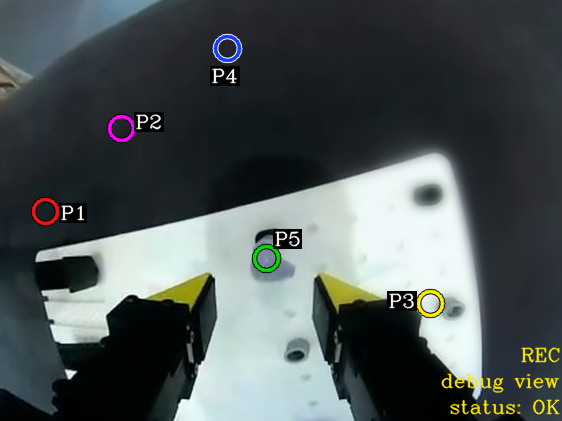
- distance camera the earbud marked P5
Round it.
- ~5 inches.
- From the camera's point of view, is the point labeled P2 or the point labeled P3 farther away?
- The point labeled P2.
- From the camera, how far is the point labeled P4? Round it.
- ~6 inches.
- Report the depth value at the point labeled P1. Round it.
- ~7 inches.
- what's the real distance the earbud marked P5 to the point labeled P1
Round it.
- ~8 inches.
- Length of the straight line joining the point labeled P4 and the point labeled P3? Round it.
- ~7 inches.
